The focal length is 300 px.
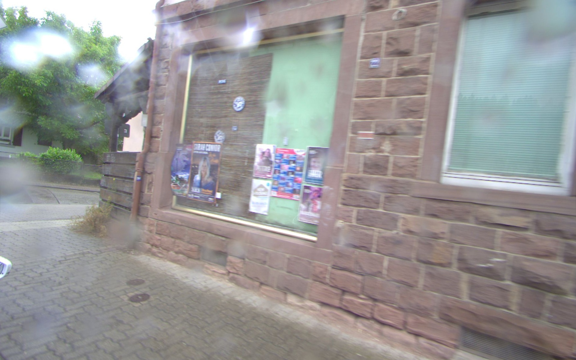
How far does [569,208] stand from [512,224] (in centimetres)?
37

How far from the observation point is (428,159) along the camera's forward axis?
2.70 meters

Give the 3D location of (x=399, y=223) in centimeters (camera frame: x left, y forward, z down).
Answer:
(-102, 273, 32)

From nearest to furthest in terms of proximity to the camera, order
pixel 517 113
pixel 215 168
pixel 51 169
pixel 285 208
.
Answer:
1. pixel 517 113
2. pixel 285 208
3. pixel 215 168
4. pixel 51 169

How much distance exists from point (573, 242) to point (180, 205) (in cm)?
456

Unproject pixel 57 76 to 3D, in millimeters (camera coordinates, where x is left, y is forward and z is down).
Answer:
(15194, 19426, -7071)

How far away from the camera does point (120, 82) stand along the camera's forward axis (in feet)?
18.3

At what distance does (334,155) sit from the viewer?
3189mm

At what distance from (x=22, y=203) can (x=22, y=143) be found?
19.7 metres

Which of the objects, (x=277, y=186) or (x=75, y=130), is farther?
(x=75, y=130)

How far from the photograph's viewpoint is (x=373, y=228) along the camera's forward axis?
2.84 metres

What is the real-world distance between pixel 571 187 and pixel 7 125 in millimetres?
32435

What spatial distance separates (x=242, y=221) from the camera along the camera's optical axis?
389 centimetres

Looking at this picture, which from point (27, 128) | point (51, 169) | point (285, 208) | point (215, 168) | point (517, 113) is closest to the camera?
point (517, 113)

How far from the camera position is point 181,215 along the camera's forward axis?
431 centimetres

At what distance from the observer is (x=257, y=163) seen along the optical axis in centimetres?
391

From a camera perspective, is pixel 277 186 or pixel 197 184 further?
pixel 197 184

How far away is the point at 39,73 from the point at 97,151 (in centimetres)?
823

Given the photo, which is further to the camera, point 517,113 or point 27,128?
point 27,128

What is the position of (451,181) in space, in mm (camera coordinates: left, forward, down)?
(-1530, 2786, -64)

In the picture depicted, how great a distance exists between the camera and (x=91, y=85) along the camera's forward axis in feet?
73.7

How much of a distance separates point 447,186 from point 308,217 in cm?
149

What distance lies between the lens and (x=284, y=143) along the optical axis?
3.69m
